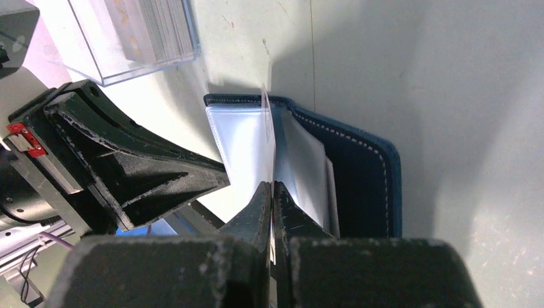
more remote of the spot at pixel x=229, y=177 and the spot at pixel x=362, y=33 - the spot at pixel x=229, y=177
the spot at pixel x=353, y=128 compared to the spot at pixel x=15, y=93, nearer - the spot at pixel x=353, y=128
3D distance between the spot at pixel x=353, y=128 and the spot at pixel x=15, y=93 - 188 mm
